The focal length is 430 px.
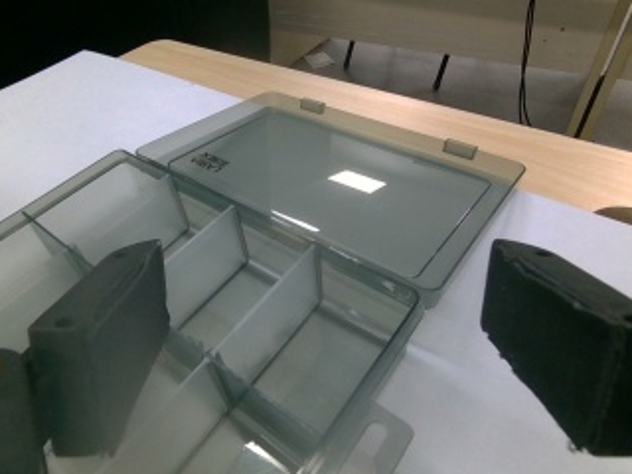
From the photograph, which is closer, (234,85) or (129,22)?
(234,85)

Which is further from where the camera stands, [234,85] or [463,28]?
[463,28]

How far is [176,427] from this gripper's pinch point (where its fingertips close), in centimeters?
8.6

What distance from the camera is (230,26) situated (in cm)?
110.2

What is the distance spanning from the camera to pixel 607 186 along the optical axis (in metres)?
0.292

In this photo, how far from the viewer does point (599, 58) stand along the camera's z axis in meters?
1.171

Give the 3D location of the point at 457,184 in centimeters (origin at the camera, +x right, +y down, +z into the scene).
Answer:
(8.4, -3.1, 26.3)

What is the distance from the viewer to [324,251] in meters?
0.184

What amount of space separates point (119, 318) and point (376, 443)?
9.4 cm

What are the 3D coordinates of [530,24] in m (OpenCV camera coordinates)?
(0.545, -0.542, 1.125)

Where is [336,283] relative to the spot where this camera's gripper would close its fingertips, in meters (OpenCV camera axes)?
(0.008, 0.016, 0.093)

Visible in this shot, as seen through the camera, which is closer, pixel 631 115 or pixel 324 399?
pixel 324 399

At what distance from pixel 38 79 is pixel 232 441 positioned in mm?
441

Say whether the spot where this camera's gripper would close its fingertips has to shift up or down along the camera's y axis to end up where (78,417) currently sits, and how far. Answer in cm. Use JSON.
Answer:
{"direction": "down", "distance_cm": 2.2}

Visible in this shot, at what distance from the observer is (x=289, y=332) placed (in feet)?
0.642

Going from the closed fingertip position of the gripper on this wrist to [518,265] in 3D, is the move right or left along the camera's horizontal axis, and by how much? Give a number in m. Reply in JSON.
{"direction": "right", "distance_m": 0.038}

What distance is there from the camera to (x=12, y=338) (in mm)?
185

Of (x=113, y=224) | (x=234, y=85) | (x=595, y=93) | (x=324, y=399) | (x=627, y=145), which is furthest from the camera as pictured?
(x=627, y=145)

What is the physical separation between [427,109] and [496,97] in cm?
144.5

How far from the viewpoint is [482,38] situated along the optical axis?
4.145 feet

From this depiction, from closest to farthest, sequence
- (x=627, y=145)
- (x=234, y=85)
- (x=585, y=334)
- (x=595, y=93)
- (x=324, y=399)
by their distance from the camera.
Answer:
(x=585, y=334)
(x=324, y=399)
(x=234, y=85)
(x=595, y=93)
(x=627, y=145)

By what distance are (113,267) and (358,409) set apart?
9.2cm

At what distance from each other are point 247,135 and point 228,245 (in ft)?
0.397

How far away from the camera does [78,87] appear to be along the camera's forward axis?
40.7 cm

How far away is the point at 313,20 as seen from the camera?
148.9 centimetres

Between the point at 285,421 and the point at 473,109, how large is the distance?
1.654 m

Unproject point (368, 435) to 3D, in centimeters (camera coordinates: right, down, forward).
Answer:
(1.6, 6.2, 13.5)
